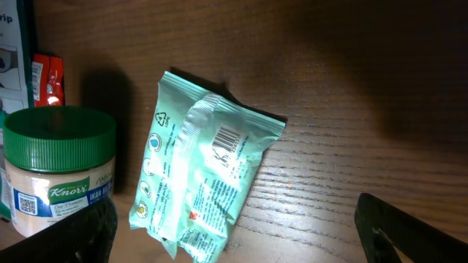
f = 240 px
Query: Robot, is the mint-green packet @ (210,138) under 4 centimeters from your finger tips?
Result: no
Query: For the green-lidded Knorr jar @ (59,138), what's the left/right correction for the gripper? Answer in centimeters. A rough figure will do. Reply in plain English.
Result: Laterally, the green-lidded Knorr jar @ (59,138) lies away from the gripper tips by 11 centimeters left.
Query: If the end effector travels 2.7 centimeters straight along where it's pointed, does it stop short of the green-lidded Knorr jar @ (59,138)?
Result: yes
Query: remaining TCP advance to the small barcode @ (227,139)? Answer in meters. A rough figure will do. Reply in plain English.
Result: Counting only the direction the gripper points, the small barcode @ (227,139) is ahead of the jaw tips by 0.05 meters.
